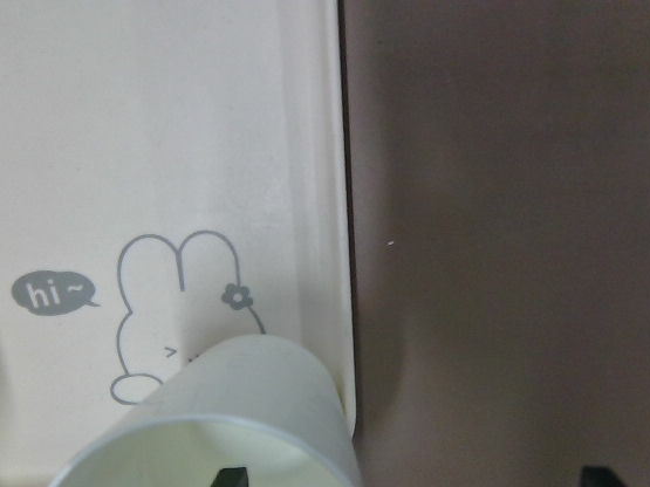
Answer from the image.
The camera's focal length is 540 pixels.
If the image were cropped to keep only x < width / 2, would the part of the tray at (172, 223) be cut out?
no

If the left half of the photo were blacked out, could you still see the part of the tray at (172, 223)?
no

